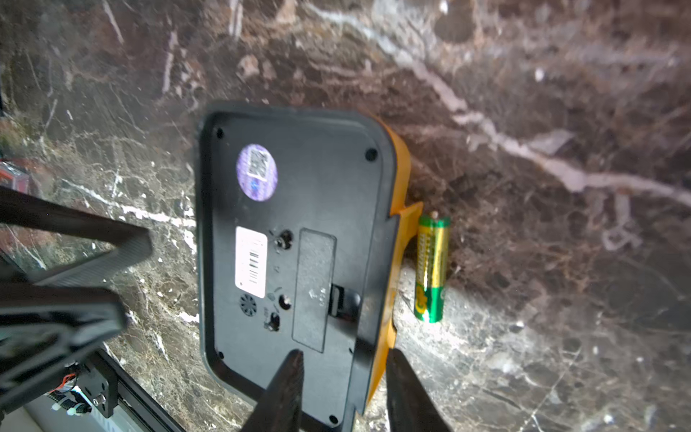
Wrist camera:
[request] Left or right of the gripper: the green battery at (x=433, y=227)? Answer in a sentence.
[reply] Relative to the end effector, the green battery falls on the right.
[request] Relative to the gripper, how far over to the left or right is the purple sticker? Answer in a sentence.
[reply] The side-to-side move that centers the gripper on the purple sticker is 4.0 centimetres to the left.
[request] As the gripper's camera sees it, which way, up or down, to aim at the green battery? Answer in a sentence.
[reply] In the wrist camera frame, the gripper points at the green battery by going up.
[request] Question for the scene: gripper goes 2.2 centimetres ahead in its facing direction — is the purple sticker still beyond it? Write 1 for yes and 0 for no.
[reply] 1
[request] What is the depth gap between the gripper fingertips and the green battery, along the approach direction only? Answer in a sentence.
[reply] The green battery lies ahead of the gripper tips, along the gripper axis, by 3.3 centimetres.
